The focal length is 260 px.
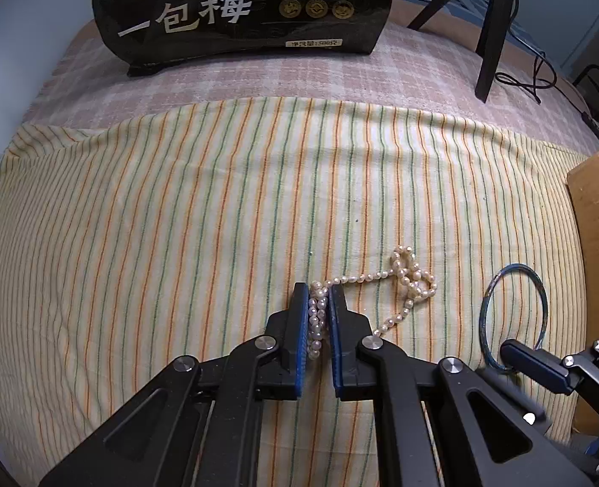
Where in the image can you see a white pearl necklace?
[413, 280]

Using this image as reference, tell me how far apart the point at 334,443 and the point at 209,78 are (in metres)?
0.248

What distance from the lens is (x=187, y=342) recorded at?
0.113 metres

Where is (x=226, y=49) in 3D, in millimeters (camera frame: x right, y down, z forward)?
(-62, -154, 163)

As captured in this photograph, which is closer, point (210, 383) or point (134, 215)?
point (210, 383)

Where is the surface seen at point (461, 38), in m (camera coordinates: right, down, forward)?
(0.211, -0.268, 0.215)

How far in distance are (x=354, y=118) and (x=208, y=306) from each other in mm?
139

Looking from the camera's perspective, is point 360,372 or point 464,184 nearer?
point 360,372

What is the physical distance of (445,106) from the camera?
0.163 meters

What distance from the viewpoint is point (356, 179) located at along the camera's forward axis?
13.9cm

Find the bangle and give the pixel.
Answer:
[542,292]

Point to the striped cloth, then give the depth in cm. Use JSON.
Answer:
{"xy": [145, 212], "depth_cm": 12.9}

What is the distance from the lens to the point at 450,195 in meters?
0.139

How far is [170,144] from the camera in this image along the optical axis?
14.1 centimetres

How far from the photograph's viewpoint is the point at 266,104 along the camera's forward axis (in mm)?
151

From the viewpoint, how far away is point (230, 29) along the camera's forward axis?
146 millimetres

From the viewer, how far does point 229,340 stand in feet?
0.376

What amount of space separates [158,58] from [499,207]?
29.0cm

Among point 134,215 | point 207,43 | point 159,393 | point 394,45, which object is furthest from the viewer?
point 394,45

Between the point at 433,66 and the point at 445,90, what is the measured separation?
0.039 metres
